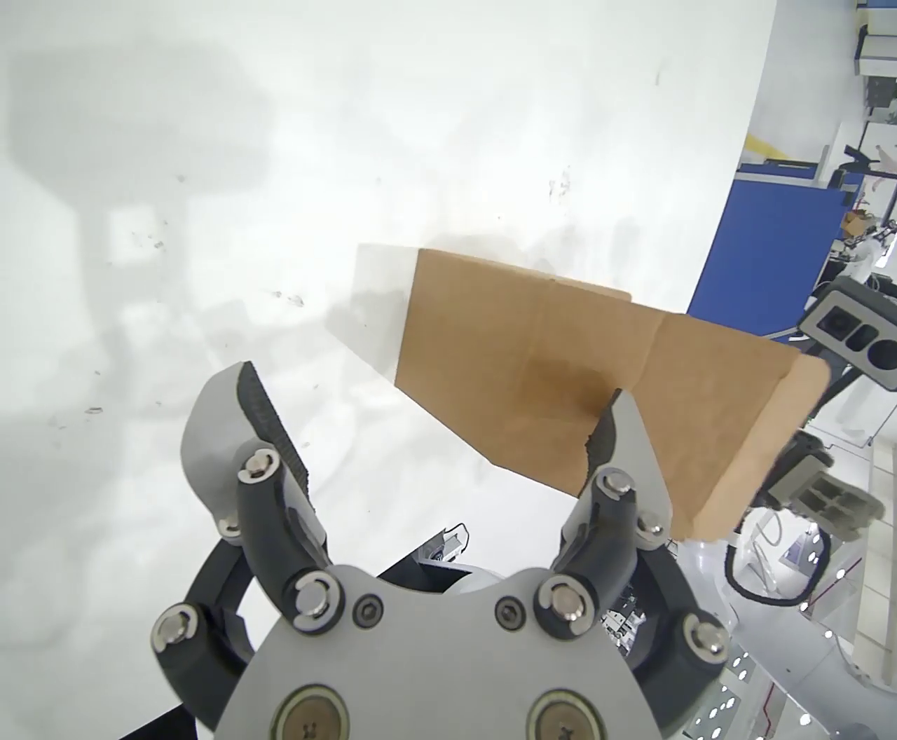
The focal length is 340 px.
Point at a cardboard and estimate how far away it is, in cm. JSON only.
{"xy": [493, 335], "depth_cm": 14.6}
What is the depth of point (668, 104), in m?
0.260
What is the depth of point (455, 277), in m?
0.154
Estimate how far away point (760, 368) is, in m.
0.105
